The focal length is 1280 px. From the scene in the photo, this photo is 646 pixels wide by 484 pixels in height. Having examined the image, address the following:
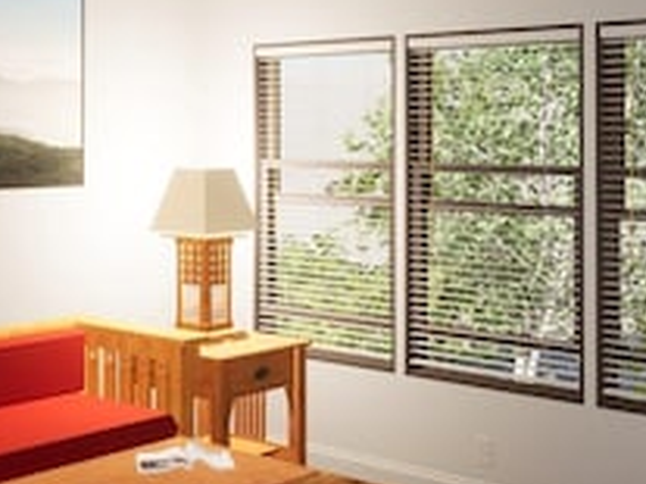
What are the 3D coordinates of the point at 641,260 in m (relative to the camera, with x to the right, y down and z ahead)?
(1.19, 0.06, 4.86)

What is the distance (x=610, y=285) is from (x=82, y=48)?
2.49 m

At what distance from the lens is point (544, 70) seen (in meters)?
5.10

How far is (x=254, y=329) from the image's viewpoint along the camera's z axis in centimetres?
612

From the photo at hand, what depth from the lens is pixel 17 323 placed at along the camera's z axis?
17.8 feet

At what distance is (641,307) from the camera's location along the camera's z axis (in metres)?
4.88

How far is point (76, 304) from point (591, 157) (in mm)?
2334

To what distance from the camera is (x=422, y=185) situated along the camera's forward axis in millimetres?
5513

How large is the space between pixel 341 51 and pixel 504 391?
5.36 feet

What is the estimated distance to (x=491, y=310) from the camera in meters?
5.33

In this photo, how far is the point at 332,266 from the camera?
19.2 feet

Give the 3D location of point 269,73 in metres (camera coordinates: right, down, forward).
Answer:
(-0.25, -0.80, 6.01)

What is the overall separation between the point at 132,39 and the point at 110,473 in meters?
2.48

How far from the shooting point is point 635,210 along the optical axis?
484 centimetres

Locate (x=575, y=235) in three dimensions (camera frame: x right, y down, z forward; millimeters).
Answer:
(978, -29, 5021)

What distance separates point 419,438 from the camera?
5551 mm

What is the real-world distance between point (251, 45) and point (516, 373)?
77.9 inches

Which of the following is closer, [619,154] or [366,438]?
[619,154]

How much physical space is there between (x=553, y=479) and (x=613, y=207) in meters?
1.10

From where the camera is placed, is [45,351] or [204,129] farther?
[204,129]
